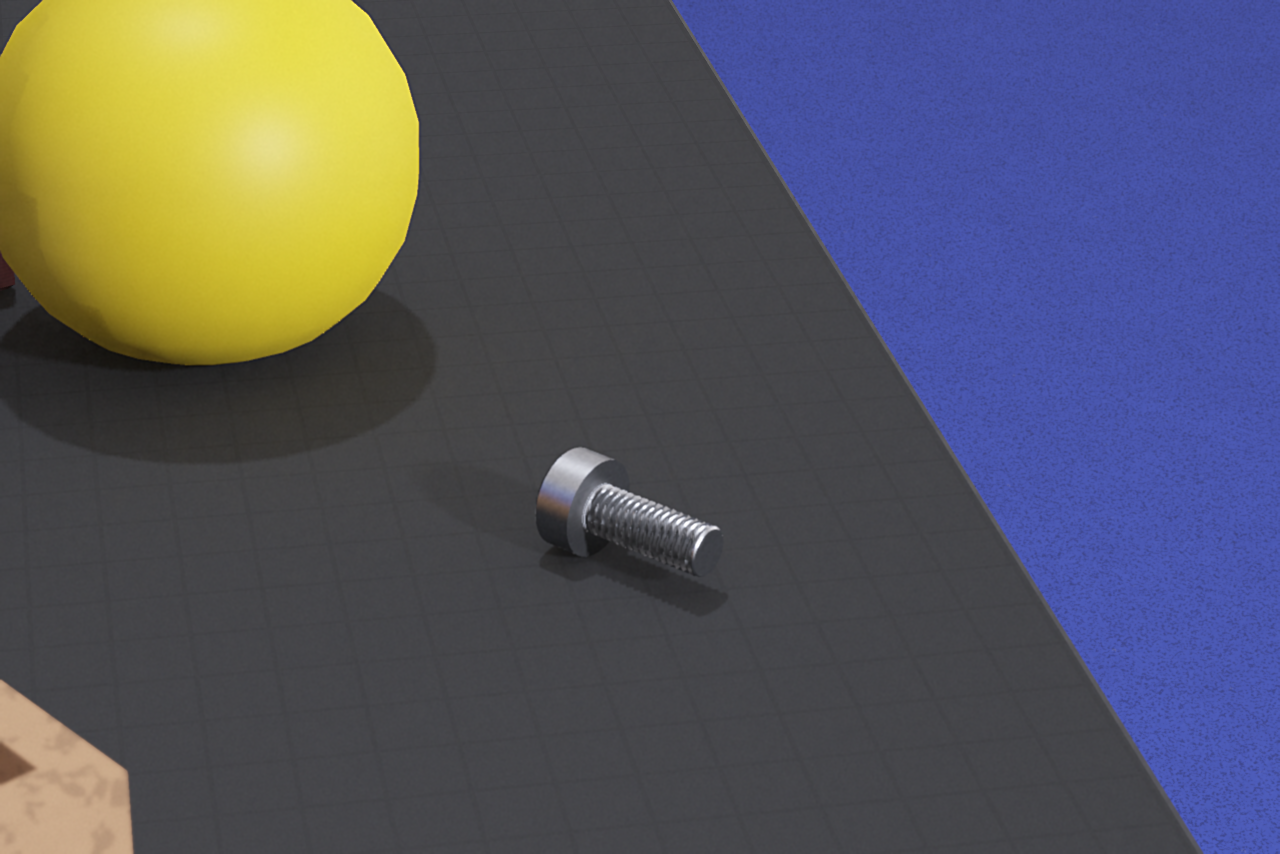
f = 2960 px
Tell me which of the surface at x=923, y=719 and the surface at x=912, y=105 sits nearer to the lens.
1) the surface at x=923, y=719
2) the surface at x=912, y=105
1
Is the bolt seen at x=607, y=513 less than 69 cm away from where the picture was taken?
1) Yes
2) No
1
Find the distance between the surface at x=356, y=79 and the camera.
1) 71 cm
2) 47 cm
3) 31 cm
2
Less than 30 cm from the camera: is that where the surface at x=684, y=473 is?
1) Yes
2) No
2
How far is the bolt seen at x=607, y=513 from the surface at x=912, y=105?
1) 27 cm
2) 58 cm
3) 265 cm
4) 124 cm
3
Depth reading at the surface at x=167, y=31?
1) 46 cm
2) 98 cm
1
